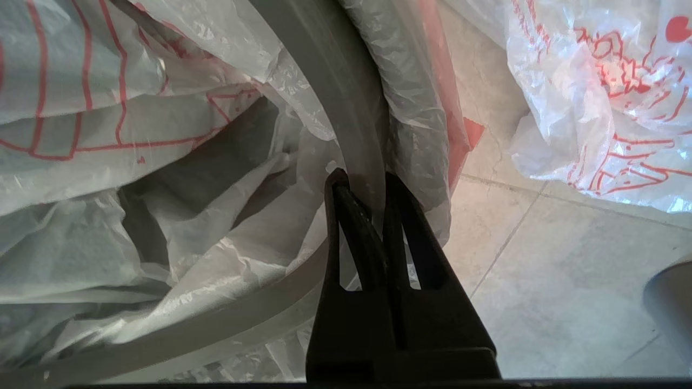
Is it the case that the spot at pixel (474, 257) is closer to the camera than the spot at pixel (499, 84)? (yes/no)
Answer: no
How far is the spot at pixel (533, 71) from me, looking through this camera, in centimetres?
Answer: about 24.7 cm
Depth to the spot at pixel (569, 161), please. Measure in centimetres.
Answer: about 26.4 cm
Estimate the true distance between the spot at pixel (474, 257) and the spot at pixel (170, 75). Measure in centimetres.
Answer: about 41.9 cm
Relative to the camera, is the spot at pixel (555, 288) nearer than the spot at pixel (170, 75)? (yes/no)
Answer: no
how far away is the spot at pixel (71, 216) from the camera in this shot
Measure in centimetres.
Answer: about 19.0 cm
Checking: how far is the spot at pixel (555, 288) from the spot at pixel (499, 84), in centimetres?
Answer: about 32.4 cm
